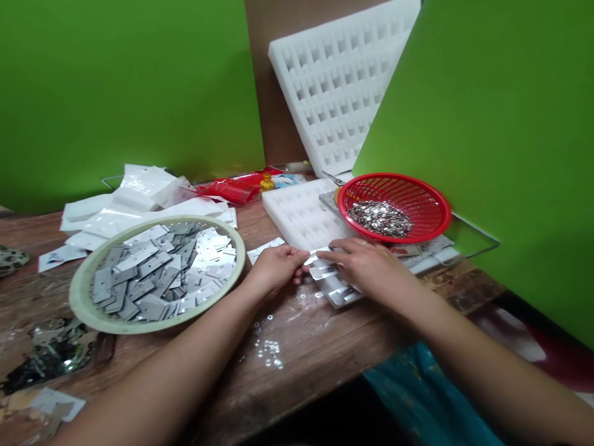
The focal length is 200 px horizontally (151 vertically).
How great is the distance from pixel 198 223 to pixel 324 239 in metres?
0.24

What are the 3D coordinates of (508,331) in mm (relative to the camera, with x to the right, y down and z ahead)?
(955, 654, 929)

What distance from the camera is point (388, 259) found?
0.844 feet

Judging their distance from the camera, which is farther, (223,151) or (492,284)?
(223,151)

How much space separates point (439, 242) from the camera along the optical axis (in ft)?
1.14

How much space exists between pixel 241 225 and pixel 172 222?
14.3 centimetres

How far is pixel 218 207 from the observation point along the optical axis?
43.9 centimetres

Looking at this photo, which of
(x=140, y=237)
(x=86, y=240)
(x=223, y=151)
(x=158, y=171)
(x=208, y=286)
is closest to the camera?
(x=208, y=286)

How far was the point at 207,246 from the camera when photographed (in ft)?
1.10

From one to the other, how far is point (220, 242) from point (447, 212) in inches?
14.44

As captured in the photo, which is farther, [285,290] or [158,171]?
[158,171]

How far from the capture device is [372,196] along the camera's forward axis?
390 mm

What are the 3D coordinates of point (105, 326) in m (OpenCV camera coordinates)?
(-0.231, 0.165, 0.232)

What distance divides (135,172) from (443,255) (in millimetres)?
668

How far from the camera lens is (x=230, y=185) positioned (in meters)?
0.48

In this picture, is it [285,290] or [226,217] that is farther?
[226,217]

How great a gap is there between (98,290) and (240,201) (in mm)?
317

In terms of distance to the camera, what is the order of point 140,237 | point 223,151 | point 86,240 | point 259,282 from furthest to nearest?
point 223,151 > point 86,240 > point 140,237 > point 259,282

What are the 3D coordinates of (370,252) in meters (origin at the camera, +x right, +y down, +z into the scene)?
(0.094, 0.050, 0.258)

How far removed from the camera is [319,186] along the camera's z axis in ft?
1.61

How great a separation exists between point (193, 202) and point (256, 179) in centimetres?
22.9

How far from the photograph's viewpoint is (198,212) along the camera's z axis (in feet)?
1.36

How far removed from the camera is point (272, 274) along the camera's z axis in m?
0.26
